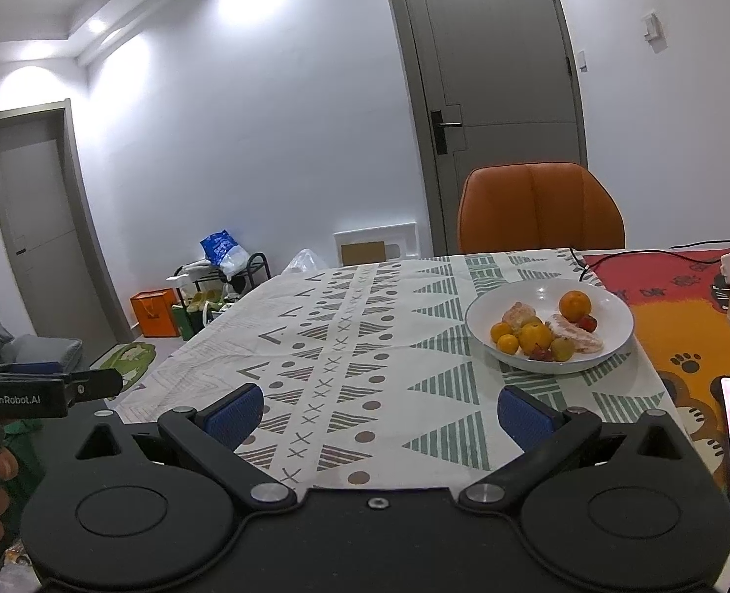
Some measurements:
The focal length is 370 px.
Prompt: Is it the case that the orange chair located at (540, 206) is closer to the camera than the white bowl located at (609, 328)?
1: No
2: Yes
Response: 1

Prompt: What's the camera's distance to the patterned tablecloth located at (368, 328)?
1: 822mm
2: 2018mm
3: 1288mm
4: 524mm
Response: 4

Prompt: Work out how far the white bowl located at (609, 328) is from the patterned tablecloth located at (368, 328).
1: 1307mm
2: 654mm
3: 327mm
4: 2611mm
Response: 3

